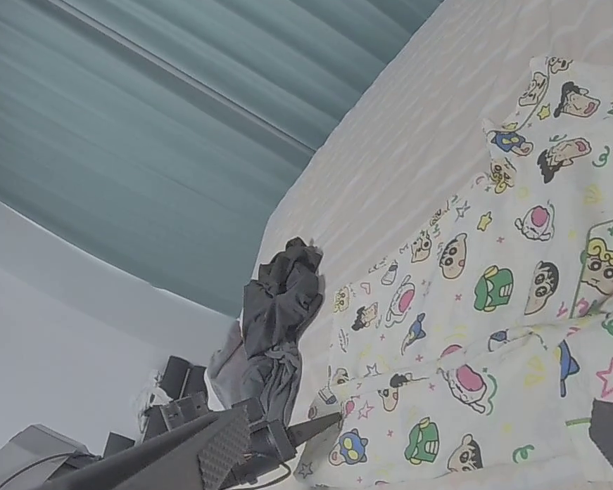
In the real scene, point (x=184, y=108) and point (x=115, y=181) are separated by 2.4 ft, point to point.
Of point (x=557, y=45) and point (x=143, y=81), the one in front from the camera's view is point (x=557, y=45).
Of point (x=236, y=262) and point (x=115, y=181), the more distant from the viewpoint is point (x=236, y=262).
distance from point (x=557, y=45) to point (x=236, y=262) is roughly 7.7 ft
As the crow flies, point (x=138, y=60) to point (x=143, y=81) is 0.3 ft.
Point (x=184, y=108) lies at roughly 6.1 ft from the camera.
